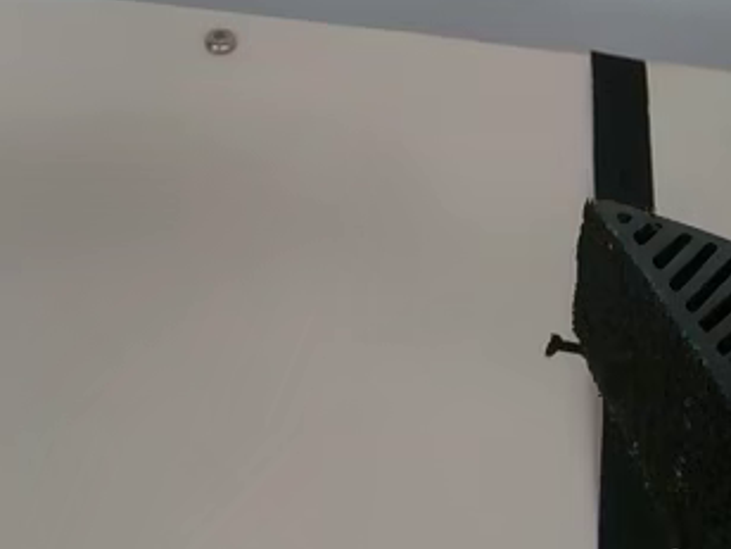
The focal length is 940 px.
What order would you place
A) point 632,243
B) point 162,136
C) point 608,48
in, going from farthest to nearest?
point 608,48, point 162,136, point 632,243

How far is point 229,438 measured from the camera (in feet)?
1.085

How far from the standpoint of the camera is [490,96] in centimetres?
40.6

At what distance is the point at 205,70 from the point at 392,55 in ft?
0.273

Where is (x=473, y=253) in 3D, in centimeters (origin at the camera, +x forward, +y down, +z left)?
(37.0, -0.9, -4.2)

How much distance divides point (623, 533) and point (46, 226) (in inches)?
9.58

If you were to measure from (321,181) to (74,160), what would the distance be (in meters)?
0.103

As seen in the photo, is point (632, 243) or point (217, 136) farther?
point (217, 136)

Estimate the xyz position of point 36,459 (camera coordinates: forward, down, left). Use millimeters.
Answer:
(323, 65, 115)

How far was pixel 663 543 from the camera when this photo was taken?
0.322 metres

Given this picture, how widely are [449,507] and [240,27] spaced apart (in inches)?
9.02

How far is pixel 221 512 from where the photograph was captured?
1.046 ft

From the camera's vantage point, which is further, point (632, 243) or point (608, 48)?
point (608, 48)

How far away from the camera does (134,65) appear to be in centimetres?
40.4

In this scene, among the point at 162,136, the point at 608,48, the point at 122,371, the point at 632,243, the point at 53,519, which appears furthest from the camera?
the point at 608,48

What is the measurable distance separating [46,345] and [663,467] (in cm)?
28.4

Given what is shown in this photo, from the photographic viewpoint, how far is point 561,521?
32.4 cm

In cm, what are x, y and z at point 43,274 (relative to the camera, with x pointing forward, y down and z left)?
(35.6, 0.0, 12.4)

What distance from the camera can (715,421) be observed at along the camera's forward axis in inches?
3.50

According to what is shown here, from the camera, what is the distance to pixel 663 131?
1.316ft

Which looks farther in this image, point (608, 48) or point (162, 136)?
point (608, 48)

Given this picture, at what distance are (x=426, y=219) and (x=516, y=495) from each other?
11.3 centimetres

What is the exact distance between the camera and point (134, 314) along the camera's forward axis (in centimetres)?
35.0
